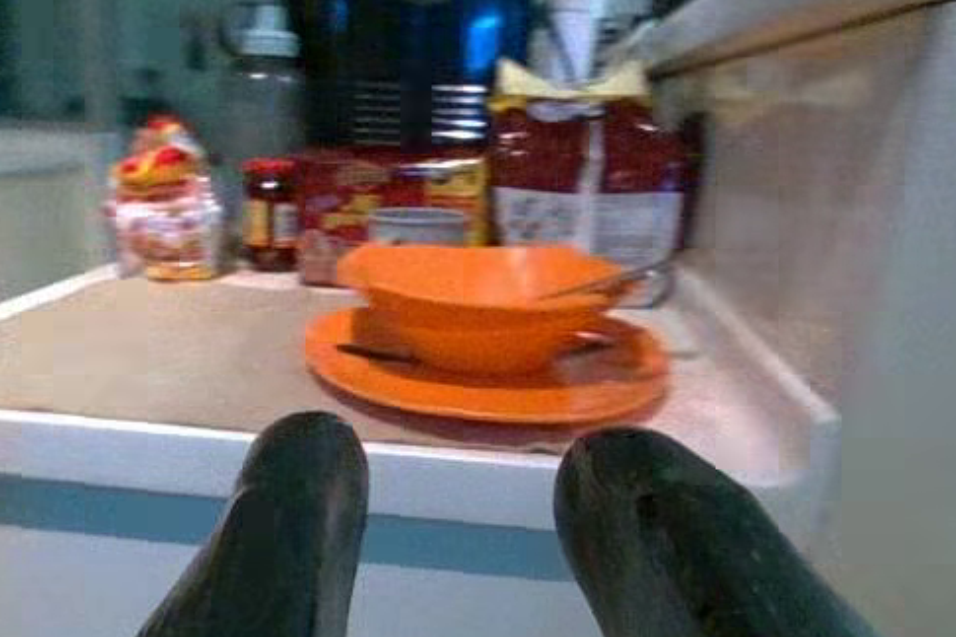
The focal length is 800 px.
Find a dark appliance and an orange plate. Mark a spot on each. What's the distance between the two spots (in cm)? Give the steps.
Dark appliance: pixel (407, 20), depth ≈ 83.8 cm
Orange plate: pixel (608, 385), depth ≈ 45.2 cm
Difference in the image plane ≈ 40.7 cm
Depth difference = 83.8 − 45.2 = 38.6 cm
Straight-line distance = √(difference in the image plane² + depth difference²) = √(40.7² + 38.6²) = 56.1 cm
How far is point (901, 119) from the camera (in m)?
0.31
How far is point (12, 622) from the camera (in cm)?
46.4
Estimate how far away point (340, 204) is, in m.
0.71
